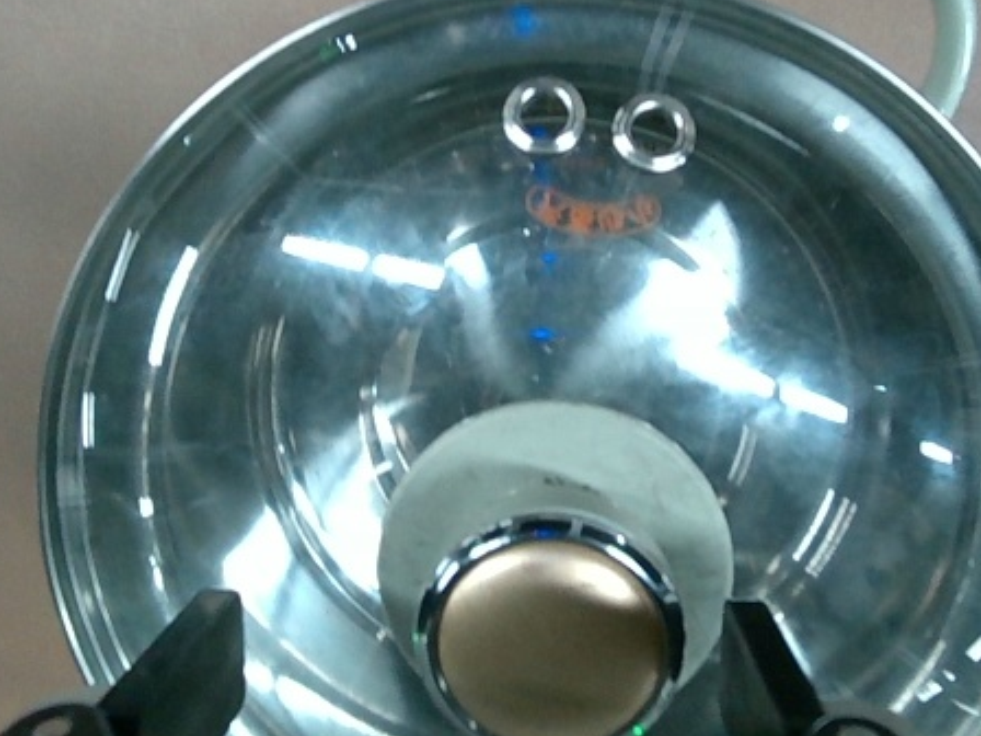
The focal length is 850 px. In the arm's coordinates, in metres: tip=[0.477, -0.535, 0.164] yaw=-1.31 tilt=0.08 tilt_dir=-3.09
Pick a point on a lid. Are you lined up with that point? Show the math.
Lid: pixel (629, 196)
Going straight down, the gripper lands at: (483, 645)
Gap right in the picture: about 0.032 m
Gap up in the picture: about 0.086 m
Picture right, in the arm's axes = (cos(yaw), sin(yaw)) = (cos(-1.31), sin(-1.31)) = (0.258, -0.966)
Picture up, in the arm's axes = (-sin(yaw), cos(yaw)) = (0.966, 0.258)
Move = gap right * picture right + gap up * picture up = 0.032 * (0.258, -0.966) + 0.086 * (0.966, 0.258) = (0.091, -0.009) m
New position = tip + move = (0.477, -0.535) + (0.091, -0.009) = (0.568, -0.544) m
Distance to move = sqrt(0.091^2 + (-0.009)^2) = 0.091 m
Lined up (within 0.02 m)? 0.091 >= 0.02, so no
